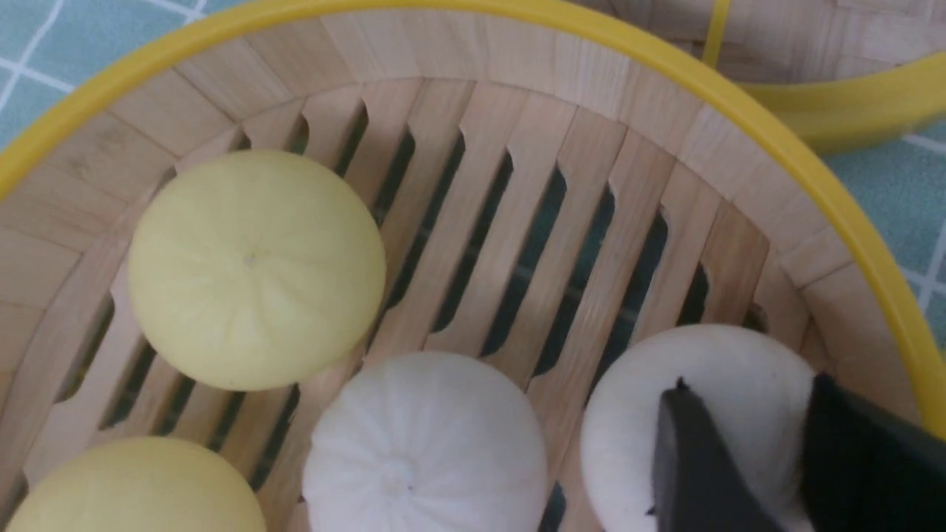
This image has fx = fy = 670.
Hooking the yellow bun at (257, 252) and towing it leftward across the picture would take it which way, toward the centre or away from the centre? Format: JSON
Answer: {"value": "away from the centre"}
Which half of a mirrored copy of this photo contains the yellow bun, right or left? Format: JSON
Answer: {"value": "right"}
